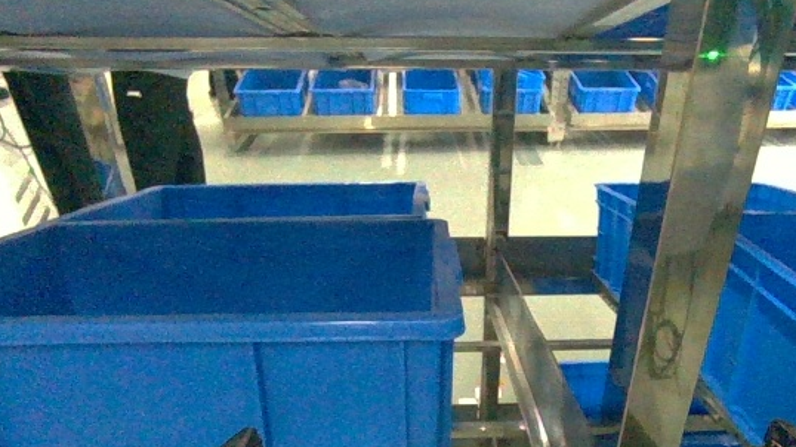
Question: How far must you still advance to be level with the blue box located at column 138, row 341? (in centimetres)
Answer: The approach-axis offset between the TCP and the blue box located at column 138, row 341 is 24.2 cm.

Question: does the gripper need to shift left to line up with the blue box located at column 138, row 341
Answer yes or no.
Answer: yes

